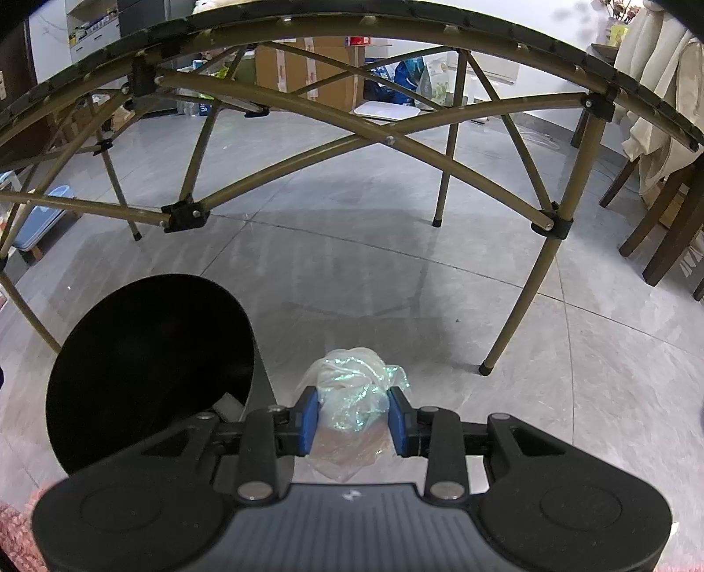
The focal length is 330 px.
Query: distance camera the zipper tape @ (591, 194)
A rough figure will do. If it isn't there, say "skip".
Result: skip
Query: What is the distance between the camera and the spot at (314, 80)? A rough figure will do.
Result: 1286 millimeters
